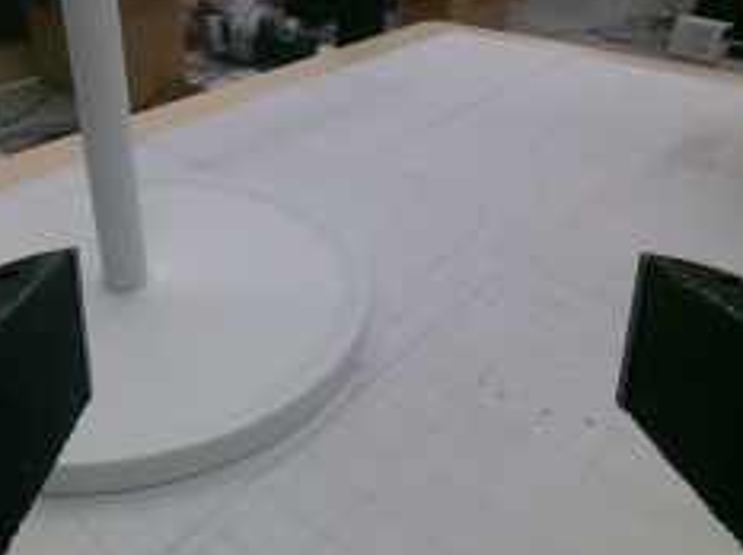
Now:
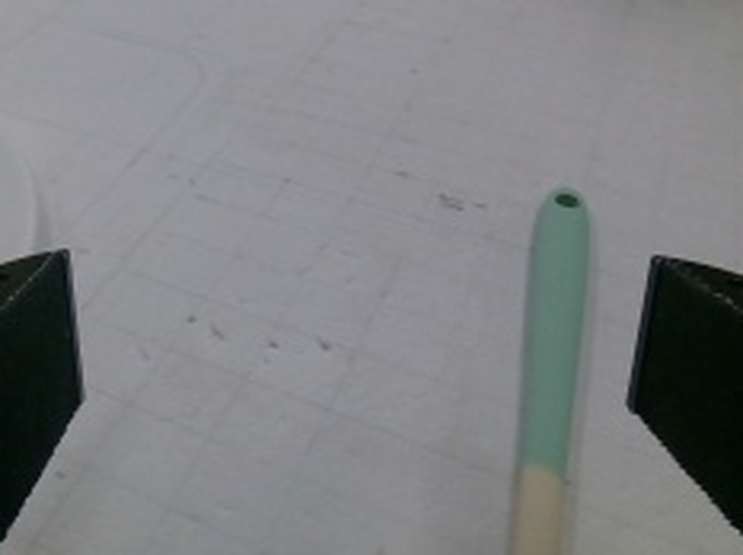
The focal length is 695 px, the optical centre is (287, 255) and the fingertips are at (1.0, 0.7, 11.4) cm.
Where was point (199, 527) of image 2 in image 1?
[490, 517]
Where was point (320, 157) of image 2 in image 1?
[584, 291]
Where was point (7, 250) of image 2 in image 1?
[349, 307]
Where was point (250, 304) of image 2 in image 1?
[527, 382]
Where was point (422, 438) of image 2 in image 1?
[672, 503]
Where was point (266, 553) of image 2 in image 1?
[542, 547]
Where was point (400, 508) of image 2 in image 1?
[653, 545]
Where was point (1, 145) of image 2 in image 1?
[340, 238]
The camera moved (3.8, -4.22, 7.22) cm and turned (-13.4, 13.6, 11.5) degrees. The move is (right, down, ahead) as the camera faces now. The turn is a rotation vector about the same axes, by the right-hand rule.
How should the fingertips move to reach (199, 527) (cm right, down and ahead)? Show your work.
Same point in image 1: (490, 517)
Lens distortion: small
Corrected for the turn = (490, 517) rotated by (13.4, -13.6, -11.5) degrees = (342, 312)
Shift in y = 312 - 527 = -215 px
Pixels from centre = 312 - 255 = 57 px
Depth = (focal length · move down - pixels from centre · move ahead) / shift = (695 · (-4.22) - 57 · 7.22) / (-215) = (-2932.9 - 411.54) / (-215) = -3344.44 / (-215) = 15.6 cm
Right of the camera = (x - centre x) · depth / focal length = (199 - 287) · 15.6 / 695 = -2.0 cm
Down from the camera = (y - centre y) · depth / focal length = (527 - 255) · 15.6 / 695 = 6.1 cm
Offset = (right, down, depth) - fingertips = (-2.0, 6.1, 15.6) - (1.0, 0.7, 11.4) = (-3.0, 5.4, 4.2) cm
Between the fingers? no
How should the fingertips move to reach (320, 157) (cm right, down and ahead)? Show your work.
Same point in image 1: (584, 291)
Lens distortion: small
Corrected for the turn = (584, 291) rotated by (13.4, -13.6, -11.5) degrees = (394, 89)
Shift in x = 394 - 320 = 74 px
Pixels from centre = 394 - 287 = 107 px
Depth = (focal length · move right - pixels from centre · move ahead) / shift = (695 · 3.8 - 107 · 7.22) / 74 = (2641 - 772.54) / 74 = 1868.46 / 74 = 25.2 cm
Right of the camera = (x - centre x) · depth / focal length = (320 - 287) · 25.2 / 695 = 1.2 cm
Down from the camera = (y - centre y) · depth / focal length = (157 - 255) · 25.2 / 695 = -3.6 cm
Offset = (right, down, depth) - fingertips = (1.2, -3.6, 25.2) - (1.0, 0.7, 11.4) = (0.2, -4.3, 13.8) cm
Between the fingers? no
